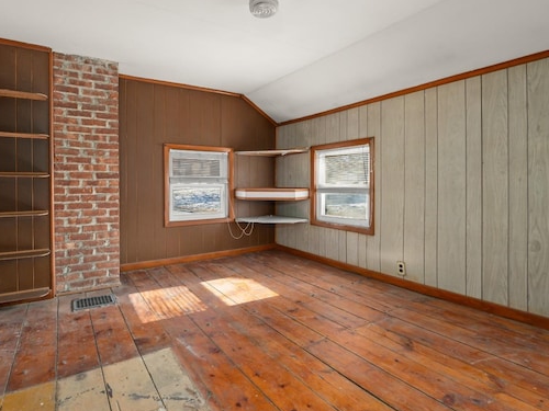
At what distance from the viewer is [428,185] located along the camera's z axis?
3.41 metres

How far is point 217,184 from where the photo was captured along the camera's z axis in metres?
4.77

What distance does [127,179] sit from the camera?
12.8 ft

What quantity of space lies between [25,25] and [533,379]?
4568 mm

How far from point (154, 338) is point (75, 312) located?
977 mm

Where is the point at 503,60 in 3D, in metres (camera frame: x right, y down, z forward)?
(1.93, -1.24, 2.80)

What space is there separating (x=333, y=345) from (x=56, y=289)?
2.78m

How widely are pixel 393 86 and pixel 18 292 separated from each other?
4.42 meters

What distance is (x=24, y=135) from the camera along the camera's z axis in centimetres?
275

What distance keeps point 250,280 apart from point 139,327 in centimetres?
151

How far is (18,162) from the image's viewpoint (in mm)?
2885

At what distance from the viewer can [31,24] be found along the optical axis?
2.54 m

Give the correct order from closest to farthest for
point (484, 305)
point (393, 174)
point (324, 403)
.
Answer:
1. point (324, 403)
2. point (484, 305)
3. point (393, 174)

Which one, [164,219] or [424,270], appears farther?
[164,219]

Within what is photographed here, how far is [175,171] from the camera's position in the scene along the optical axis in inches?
170

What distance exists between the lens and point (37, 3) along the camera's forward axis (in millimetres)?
2254

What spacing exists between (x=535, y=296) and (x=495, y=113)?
1.57 meters

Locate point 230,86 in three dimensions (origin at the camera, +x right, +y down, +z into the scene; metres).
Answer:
(-0.64, -1.71, 4.41)

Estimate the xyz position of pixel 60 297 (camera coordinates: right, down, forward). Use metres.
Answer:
(-2.19, 0.94, 3.11)

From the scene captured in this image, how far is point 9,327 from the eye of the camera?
8.04 ft

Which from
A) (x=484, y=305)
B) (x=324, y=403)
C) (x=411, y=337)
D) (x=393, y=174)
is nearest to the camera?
(x=324, y=403)

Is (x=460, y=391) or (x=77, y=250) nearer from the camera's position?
(x=460, y=391)

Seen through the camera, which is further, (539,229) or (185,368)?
(539,229)
